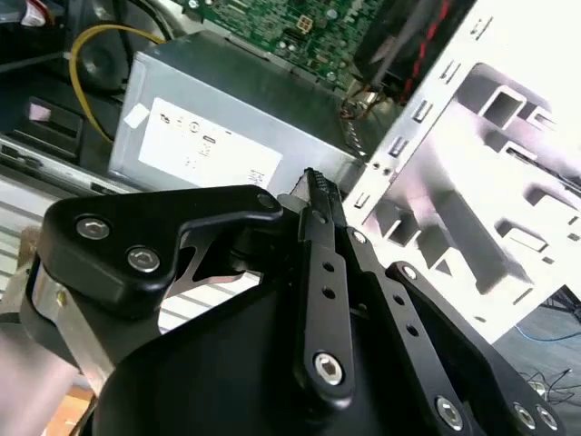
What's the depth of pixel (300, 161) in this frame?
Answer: Roughly 0.217 m
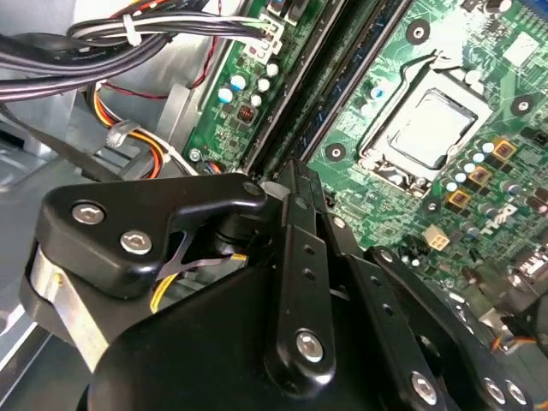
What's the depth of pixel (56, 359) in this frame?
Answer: Roughly 0.180 m
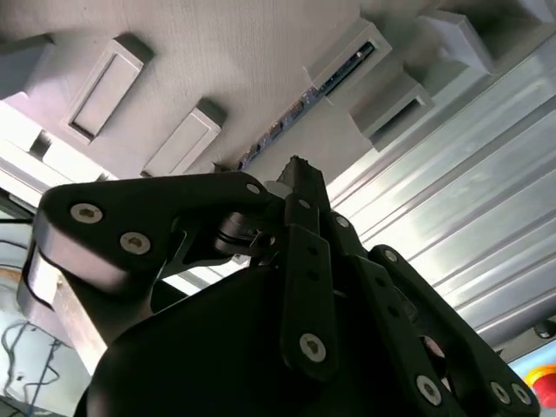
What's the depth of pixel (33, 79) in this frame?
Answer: Roughly 0.175 m
